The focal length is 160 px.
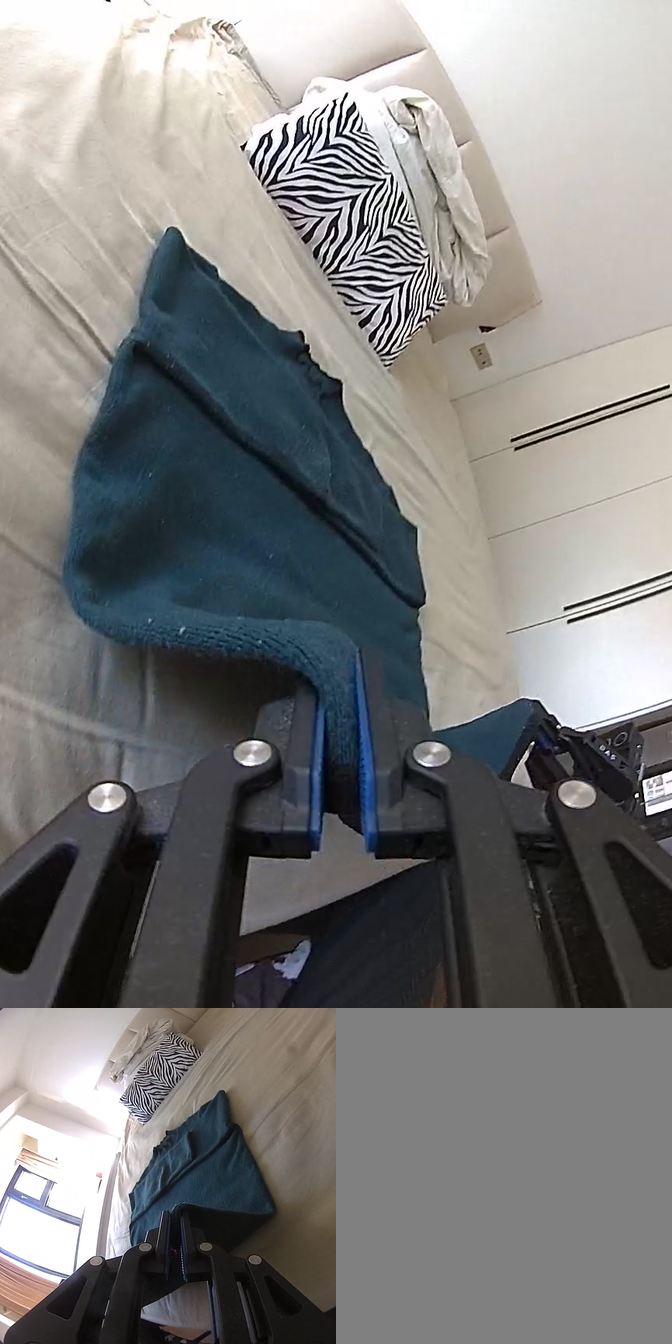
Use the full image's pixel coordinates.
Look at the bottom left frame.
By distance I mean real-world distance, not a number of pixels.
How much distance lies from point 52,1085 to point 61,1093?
21.3 centimetres

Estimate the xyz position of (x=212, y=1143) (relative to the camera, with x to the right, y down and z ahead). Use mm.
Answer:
(96, -70, 333)

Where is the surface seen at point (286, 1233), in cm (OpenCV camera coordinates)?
(14.6, 7.3, 14.7)

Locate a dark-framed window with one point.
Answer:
[34, 1215]

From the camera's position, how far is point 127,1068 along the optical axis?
89.8cm

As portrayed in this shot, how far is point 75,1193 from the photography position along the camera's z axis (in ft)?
8.180

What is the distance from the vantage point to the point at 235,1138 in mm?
273

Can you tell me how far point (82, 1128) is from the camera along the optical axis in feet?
7.074

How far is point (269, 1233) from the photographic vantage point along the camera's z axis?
0.168 metres

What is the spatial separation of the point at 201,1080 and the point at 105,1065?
1.671 meters

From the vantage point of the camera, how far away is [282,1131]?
0.630ft

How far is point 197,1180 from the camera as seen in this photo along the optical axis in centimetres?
34.0

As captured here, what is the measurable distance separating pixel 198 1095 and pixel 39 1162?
2907 millimetres

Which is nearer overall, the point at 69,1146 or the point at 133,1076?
the point at 133,1076

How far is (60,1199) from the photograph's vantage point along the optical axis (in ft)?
7.440

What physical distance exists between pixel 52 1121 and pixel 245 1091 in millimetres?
2584

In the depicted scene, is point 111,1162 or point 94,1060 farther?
point 111,1162

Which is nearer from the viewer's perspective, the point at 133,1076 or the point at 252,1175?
the point at 252,1175
